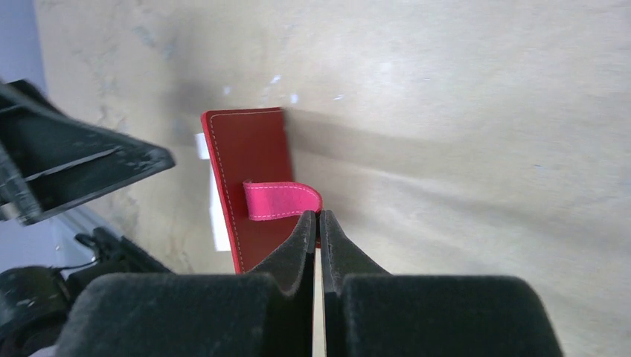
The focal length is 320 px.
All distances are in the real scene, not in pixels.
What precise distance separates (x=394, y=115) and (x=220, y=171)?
104mm

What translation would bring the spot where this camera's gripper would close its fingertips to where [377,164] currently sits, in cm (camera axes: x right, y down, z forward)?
(3.7, -2.7, 5.3)

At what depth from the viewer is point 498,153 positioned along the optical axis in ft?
0.535

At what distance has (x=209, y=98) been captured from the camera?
28.0cm

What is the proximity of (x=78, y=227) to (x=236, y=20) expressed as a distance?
0.489m

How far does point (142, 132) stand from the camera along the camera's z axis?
1.164 feet

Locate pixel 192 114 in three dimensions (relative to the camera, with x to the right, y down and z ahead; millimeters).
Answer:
(-119, -64, 297)

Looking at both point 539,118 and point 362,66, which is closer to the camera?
point 539,118

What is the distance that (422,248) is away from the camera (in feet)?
0.650

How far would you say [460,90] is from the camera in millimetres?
167

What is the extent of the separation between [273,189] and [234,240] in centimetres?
3.9

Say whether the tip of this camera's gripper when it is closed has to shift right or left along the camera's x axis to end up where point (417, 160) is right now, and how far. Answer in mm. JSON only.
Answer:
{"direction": "right", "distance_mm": 57}

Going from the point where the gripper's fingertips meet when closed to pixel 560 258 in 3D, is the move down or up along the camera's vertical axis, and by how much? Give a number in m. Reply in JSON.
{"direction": "down", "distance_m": 0.022}

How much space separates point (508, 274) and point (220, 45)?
0.257 metres

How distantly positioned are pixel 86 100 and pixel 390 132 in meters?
0.424

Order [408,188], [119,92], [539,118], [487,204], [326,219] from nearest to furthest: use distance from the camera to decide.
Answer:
[326,219] < [539,118] < [487,204] < [408,188] < [119,92]

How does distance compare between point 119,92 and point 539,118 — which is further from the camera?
point 119,92

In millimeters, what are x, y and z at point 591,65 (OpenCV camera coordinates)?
(115, -50, 136)

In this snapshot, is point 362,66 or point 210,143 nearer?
point 210,143

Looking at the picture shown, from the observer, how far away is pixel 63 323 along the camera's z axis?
336 millimetres

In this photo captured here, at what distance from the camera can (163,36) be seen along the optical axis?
0.297 meters

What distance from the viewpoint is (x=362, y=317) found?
0.103 ft

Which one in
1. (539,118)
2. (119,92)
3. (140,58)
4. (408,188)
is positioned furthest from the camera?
(119,92)

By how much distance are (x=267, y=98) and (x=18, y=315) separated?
0.328 m

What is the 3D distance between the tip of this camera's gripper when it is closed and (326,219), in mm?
22

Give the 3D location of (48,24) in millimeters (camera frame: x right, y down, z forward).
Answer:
(-370, -217, 434)

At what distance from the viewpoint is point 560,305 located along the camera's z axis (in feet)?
0.532
